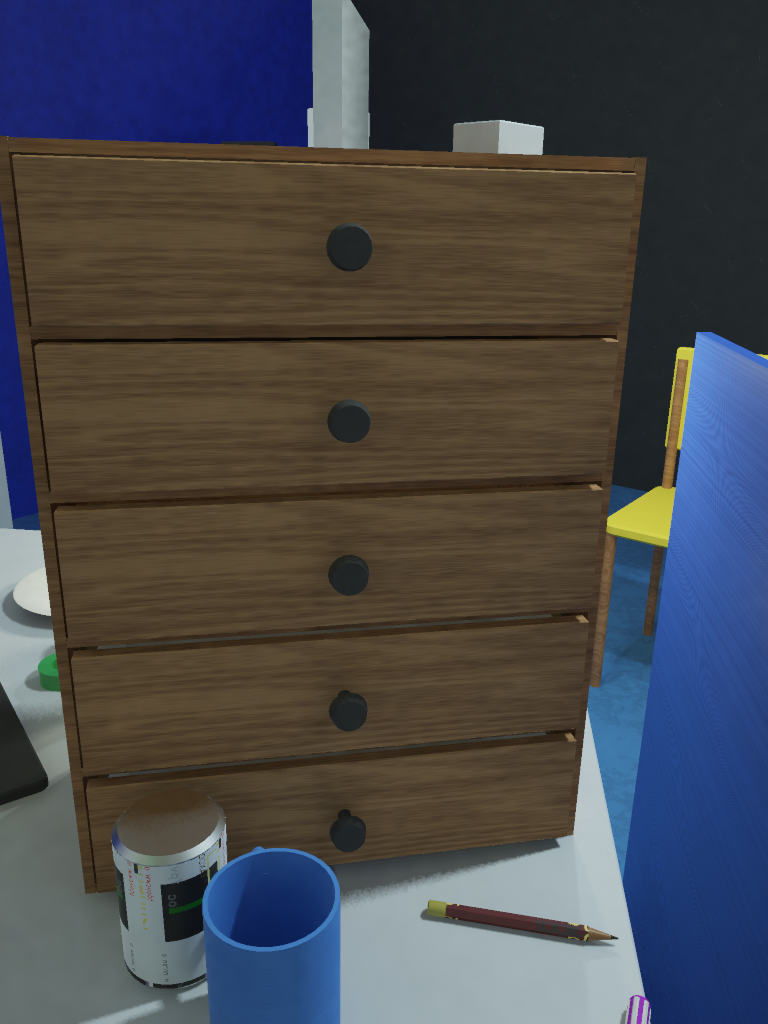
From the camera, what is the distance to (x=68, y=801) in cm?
74.8

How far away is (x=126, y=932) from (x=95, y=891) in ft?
0.330

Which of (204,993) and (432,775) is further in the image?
(432,775)

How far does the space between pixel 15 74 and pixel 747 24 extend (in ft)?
8.909

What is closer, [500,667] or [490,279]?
[490,279]

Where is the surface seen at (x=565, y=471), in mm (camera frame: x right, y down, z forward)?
(128, -28, 594)

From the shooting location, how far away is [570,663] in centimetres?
64.7

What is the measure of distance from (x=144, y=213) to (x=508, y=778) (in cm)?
48.8

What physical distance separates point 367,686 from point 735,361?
25.29 inches

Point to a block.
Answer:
[498, 137]

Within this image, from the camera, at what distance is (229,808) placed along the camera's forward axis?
0.632 metres

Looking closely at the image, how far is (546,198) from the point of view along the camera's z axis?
0.530 metres

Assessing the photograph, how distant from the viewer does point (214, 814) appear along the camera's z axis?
0.570 m

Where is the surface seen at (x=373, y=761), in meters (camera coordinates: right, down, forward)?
(-0.008, 0.190, 0.642)

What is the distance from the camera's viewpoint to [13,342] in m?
3.238

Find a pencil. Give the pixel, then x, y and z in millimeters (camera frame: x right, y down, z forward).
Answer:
[516,921], at (97, 299, 616)

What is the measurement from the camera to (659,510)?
2.187m

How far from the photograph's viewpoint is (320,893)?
0.540 metres

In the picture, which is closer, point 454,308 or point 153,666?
point 454,308
